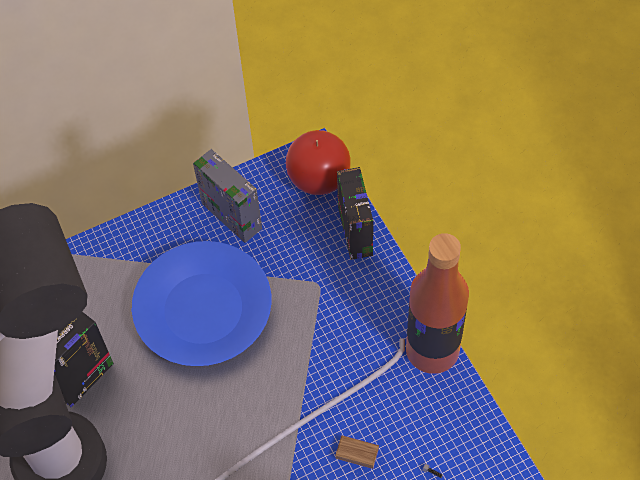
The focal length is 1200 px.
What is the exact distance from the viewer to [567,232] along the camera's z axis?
211.1 cm

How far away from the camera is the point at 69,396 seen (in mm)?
1300

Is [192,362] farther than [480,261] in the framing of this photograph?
No

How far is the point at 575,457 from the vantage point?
1.905 metres

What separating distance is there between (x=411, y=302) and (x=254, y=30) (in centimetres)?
125.1

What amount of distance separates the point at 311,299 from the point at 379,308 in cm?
7.9

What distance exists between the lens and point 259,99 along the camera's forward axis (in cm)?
227.7

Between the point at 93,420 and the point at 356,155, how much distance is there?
39.83 inches

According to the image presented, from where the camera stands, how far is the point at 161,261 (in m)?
1.388

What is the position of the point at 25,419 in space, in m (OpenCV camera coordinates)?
(-0.266, 0.162, 1.083)

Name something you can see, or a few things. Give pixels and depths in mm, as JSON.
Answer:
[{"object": "box", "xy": [228, 195], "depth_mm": 1349}, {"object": "plate", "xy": [201, 303], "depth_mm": 1375}]

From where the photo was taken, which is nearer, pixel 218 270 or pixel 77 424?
pixel 77 424

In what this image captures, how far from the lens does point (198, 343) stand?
1350 mm

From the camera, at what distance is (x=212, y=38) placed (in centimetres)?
177.6

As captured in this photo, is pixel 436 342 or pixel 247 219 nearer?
pixel 436 342

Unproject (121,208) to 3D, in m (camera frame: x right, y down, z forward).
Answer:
(-0.333, -0.053, 2.015)

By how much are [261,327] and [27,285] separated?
45.7cm

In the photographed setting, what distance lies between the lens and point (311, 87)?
90.06 inches
